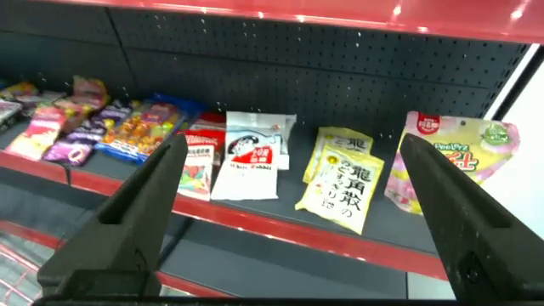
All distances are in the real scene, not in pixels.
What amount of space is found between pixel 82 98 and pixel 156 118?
0.317 meters

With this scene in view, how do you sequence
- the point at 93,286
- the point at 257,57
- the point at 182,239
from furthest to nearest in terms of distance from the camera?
the point at 182,239
the point at 257,57
the point at 93,286

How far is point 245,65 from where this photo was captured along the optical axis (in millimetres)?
676

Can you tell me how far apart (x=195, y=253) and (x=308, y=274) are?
14.66 inches

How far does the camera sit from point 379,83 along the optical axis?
61.2 centimetres

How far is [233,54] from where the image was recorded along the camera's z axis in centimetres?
66.4

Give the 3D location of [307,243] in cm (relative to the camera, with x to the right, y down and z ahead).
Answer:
(6.8, 17.5, 54.9)

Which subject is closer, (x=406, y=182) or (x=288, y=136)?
(x=406, y=182)

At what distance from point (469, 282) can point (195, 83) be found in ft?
2.494

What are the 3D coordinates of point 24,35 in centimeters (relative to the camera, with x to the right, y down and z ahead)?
(-72.4, -34.8, 81.5)

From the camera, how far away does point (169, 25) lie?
0.658 m

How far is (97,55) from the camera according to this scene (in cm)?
78.8

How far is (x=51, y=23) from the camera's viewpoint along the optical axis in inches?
29.72

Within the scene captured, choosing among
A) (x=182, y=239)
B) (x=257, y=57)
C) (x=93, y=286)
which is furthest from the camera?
(x=182, y=239)

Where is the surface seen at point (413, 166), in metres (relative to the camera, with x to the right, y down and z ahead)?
(0.061, 0.005, 0.121)

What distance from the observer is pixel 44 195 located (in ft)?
3.629

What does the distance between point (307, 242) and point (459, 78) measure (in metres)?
0.445

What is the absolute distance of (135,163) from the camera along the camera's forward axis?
65.0 centimetres

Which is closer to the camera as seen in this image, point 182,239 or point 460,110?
point 460,110

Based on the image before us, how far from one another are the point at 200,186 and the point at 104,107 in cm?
47.3

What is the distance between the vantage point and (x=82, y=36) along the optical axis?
2.482 feet

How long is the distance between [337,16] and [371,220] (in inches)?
16.10

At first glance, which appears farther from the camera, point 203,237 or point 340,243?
point 203,237
